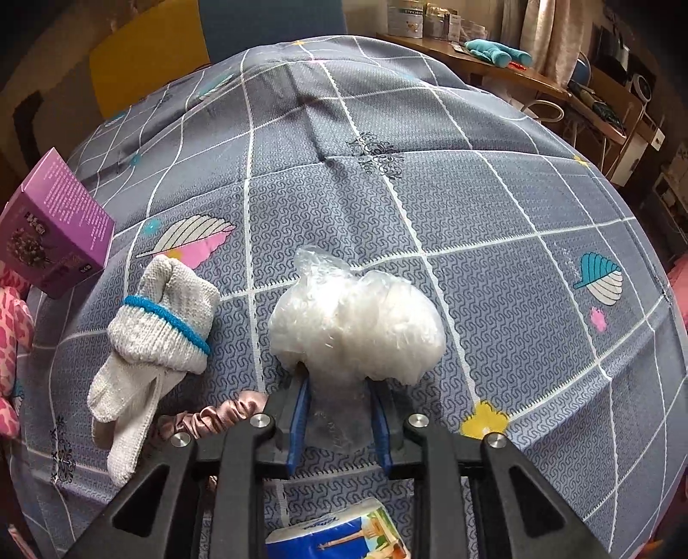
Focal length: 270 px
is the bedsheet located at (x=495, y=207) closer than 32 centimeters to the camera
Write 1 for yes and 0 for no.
1
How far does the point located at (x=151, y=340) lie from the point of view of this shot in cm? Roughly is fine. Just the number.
9
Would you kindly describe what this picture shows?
A gripper is positioned around a clear plastic bag with white contents on a grey patterned bedsheet, with white gloves, a pink scrunchie and a purple box nearby.
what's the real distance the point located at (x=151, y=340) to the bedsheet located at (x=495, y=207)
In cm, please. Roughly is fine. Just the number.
23
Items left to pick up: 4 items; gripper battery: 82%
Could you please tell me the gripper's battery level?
The gripper battery is at 82%.
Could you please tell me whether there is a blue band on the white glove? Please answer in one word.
Yes
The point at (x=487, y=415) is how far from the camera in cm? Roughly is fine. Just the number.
11
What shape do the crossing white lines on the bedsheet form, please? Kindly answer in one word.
Squares
